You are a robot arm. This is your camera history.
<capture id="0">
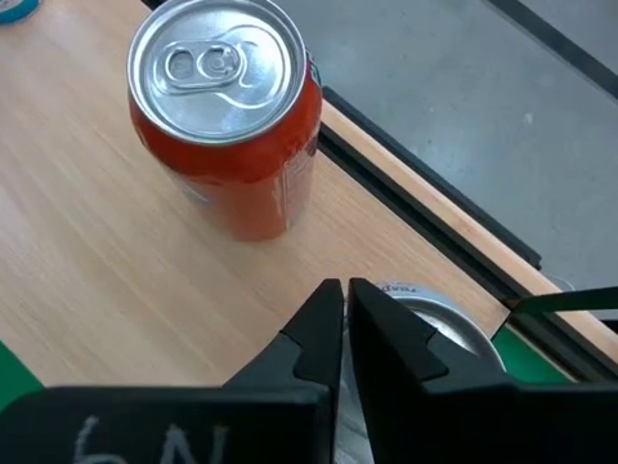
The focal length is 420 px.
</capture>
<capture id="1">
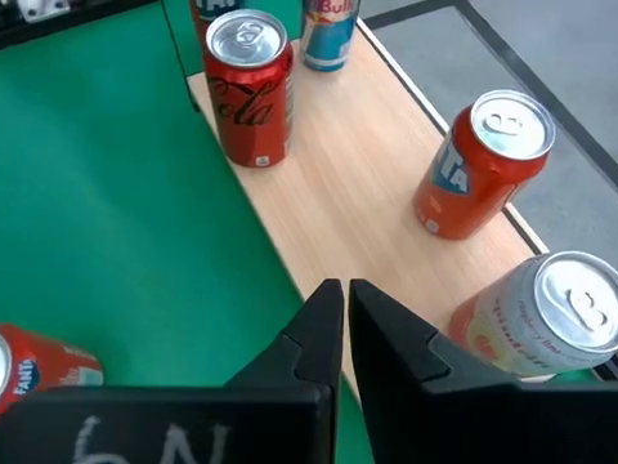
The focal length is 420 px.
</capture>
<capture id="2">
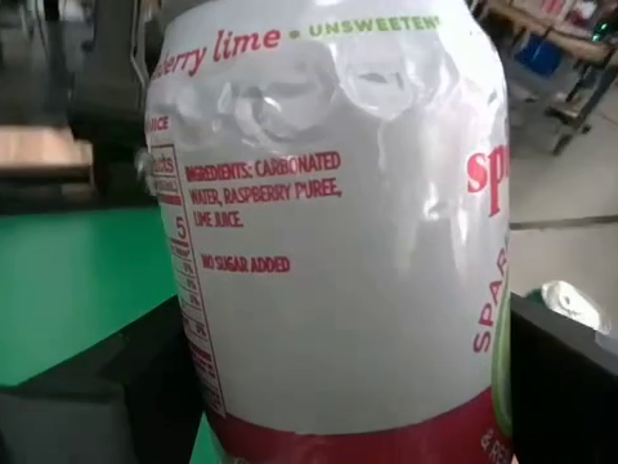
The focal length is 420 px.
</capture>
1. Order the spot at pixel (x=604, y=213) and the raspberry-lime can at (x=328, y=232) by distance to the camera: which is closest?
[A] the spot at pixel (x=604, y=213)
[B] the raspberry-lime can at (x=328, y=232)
B
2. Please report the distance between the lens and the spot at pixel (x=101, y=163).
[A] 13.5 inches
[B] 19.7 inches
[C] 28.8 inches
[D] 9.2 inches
B
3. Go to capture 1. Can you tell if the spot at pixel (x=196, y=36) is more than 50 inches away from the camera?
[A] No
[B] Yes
A
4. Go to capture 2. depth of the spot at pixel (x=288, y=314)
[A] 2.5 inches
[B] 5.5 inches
A
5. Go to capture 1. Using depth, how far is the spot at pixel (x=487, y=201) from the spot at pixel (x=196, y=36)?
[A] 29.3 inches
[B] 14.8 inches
B
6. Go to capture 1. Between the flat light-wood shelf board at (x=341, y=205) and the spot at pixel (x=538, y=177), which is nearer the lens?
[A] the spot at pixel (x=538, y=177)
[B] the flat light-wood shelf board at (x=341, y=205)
B
